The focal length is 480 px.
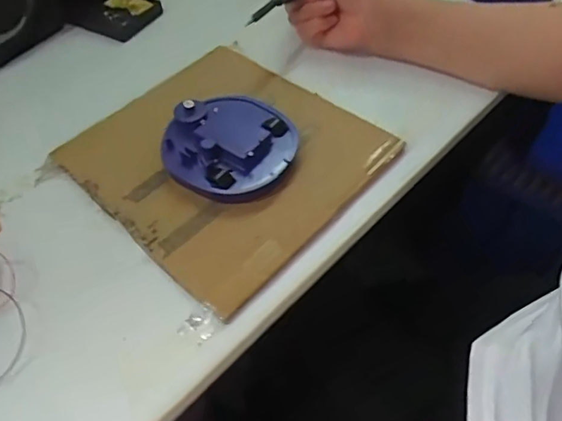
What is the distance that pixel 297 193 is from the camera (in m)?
0.379

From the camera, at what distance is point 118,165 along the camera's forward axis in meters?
0.500

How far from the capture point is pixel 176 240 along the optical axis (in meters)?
0.351

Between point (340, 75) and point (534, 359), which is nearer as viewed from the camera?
point (534, 359)

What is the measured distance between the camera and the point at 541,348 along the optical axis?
0.336 meters

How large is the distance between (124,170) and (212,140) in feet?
0.588

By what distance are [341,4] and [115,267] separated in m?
0.331

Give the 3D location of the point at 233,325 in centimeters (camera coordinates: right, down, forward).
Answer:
(-3.2, 7.7, 31.7)

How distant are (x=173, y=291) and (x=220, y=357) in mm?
58

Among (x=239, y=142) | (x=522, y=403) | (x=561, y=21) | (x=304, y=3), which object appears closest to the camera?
(x=522, y=403)

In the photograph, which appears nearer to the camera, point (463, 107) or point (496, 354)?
point (496, 354)

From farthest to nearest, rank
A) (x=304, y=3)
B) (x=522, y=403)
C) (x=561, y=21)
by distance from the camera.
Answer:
1. (x=304, y=3)
2. (x=561, y=21)
3. (x=522, y=403)

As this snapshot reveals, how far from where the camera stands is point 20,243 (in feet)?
1.164

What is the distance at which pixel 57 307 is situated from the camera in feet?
1.060

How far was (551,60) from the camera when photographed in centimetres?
43.4

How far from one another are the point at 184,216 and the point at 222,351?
0.357ft

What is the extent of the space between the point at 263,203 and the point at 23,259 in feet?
0.612

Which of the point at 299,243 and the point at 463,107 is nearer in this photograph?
the point at 299,243

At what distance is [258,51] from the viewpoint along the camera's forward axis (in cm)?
53.2

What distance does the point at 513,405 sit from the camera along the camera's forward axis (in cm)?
33.0

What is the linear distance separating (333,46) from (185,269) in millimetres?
290

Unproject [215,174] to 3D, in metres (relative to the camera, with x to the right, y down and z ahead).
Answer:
(-0.051, -0.028, 0.369)

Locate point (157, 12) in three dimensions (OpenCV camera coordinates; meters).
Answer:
(-0.145, -0.232, 0.548)
